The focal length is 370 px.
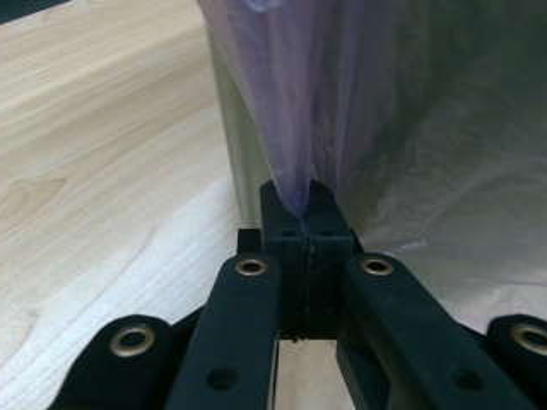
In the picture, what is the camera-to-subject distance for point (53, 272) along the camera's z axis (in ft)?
0.569

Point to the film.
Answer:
(301, 103)

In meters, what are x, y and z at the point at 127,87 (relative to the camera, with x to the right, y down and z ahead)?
(-0.101, -0.081, 0.253)

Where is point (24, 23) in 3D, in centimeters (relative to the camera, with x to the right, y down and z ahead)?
(-20.3, -14.9, 29.4)

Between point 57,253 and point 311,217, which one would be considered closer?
point 311,217

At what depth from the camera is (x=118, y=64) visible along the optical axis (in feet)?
0.882

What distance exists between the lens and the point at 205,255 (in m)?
0.184

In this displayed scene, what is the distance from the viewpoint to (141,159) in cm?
21.7

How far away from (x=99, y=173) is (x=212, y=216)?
0.072m

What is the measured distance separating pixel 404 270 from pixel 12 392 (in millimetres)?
160

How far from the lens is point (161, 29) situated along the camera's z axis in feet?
0.977

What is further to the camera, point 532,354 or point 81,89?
point 81,89

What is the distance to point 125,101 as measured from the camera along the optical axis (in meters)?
0.245

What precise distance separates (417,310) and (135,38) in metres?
0.302

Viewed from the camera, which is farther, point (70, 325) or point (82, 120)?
point (82, 120)

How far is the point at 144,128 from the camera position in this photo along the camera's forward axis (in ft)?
0.758

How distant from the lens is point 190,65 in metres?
0.272

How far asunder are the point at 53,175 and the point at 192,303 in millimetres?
114
